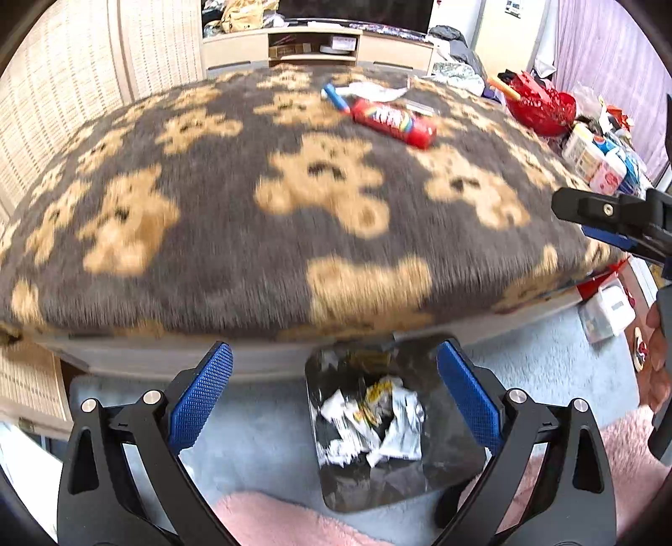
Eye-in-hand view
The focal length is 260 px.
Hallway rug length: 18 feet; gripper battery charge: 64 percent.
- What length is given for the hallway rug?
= 18 feet
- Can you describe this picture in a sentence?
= A two-fingered gripper with blue pads is in a bedroom, above a dark bin holding crumpled wrappers, beside a bed with a teddy bear blanket.
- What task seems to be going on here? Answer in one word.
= Tidying
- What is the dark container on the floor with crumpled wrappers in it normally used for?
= It is normally used to hold rubbish.
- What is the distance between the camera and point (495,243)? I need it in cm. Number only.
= 17.6
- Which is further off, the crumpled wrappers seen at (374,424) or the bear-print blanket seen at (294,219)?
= crumpled wrappers
